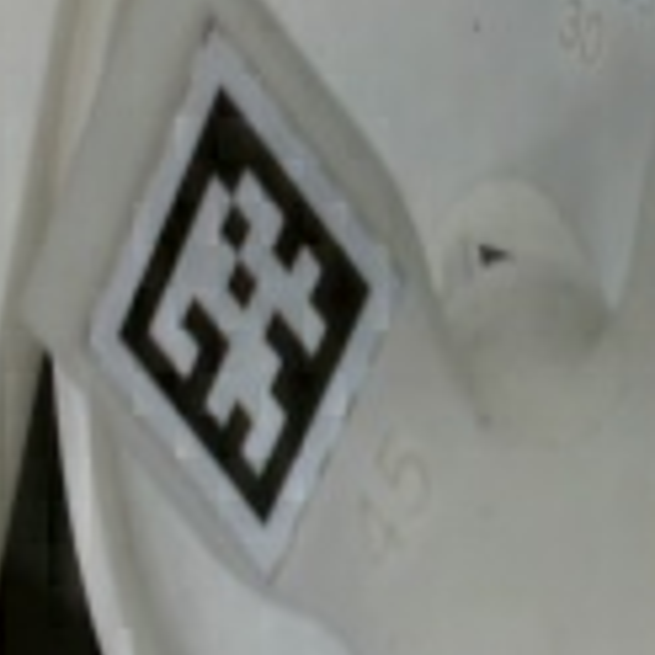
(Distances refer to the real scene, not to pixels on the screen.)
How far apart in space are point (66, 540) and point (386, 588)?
151mm

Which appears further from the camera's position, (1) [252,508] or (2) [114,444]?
(2) [114,444]

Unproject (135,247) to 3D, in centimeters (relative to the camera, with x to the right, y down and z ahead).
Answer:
(-2.0, -0.5, 9.1)

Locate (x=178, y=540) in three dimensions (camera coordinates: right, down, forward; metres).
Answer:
(-0.037, 0.030, 0.215)

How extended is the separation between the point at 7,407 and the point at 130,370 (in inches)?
4.73

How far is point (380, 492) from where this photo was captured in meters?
0.090

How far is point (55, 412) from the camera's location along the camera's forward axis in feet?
0.716

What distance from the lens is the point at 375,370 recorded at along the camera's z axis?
8.9 centimetres

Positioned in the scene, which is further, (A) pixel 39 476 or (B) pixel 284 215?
(A) pixel 39 476

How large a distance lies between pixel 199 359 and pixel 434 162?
4.40 inches

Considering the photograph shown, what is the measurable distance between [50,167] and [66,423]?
0.034 m

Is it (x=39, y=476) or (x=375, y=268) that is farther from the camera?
(x=39, y=476)

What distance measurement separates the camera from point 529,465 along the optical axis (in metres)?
0.088

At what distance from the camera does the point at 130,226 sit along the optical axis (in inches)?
3.56

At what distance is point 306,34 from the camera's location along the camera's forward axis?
0.194 meters

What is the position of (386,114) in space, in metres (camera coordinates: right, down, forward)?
(0.014, -0.028, 0.194)

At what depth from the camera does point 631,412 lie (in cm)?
8.6

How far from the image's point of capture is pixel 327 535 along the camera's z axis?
92 millimetres

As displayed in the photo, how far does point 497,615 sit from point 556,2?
116mm

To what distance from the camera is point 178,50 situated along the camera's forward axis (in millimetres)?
87

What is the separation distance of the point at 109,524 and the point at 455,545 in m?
0.135
